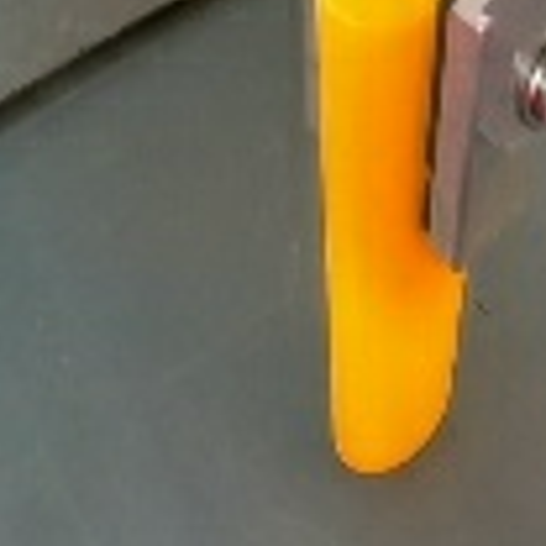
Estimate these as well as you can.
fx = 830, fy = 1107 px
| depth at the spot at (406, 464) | 19.2 cm. |
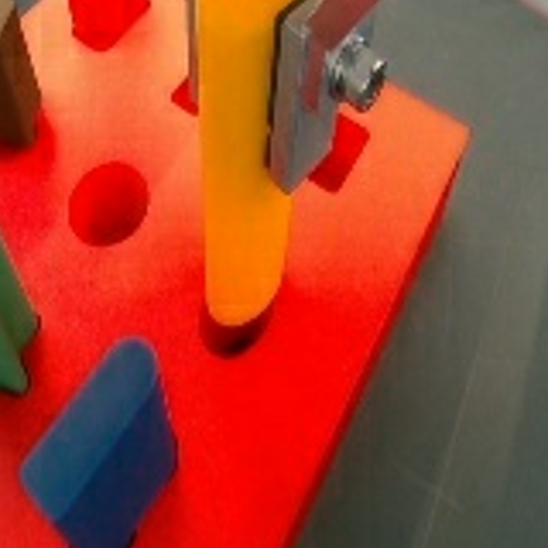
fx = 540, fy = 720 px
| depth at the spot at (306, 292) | 21.4 cm. |
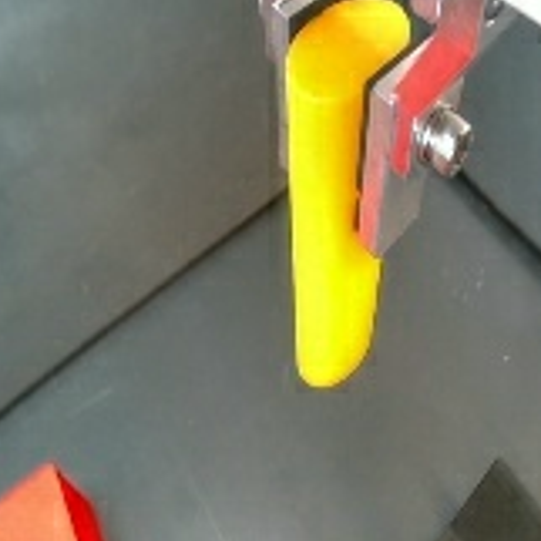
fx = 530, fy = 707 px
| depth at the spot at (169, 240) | 36.6 cm. |
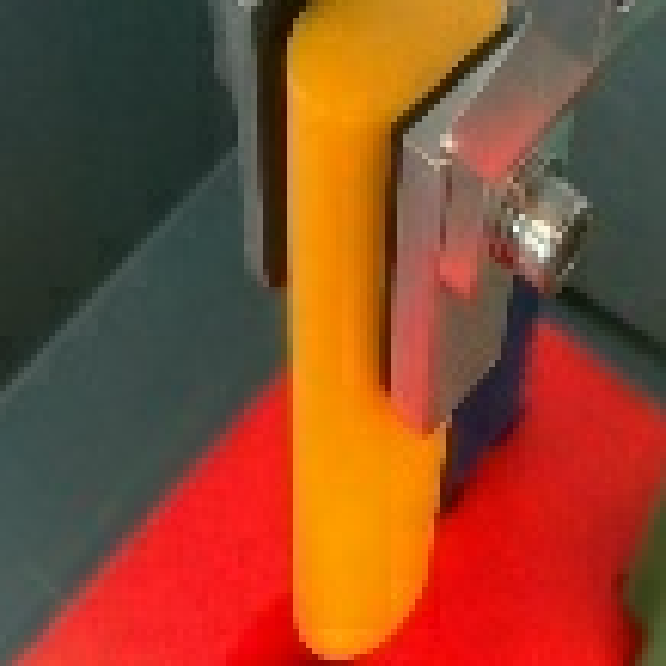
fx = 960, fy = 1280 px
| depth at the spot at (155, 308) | 34.6 cm. |
